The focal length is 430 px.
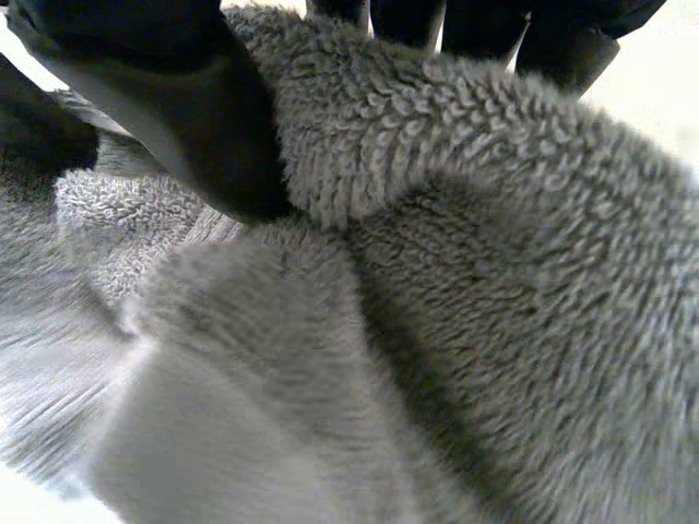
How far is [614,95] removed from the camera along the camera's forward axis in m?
0.550

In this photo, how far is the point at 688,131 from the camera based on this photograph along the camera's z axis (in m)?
0.523

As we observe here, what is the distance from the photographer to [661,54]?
518 mm

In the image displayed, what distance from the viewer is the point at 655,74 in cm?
52.5

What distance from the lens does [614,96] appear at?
1.806 ft

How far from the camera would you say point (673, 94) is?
0.522 metres

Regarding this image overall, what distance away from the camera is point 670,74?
51.8cm

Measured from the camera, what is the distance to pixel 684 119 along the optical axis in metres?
0.522
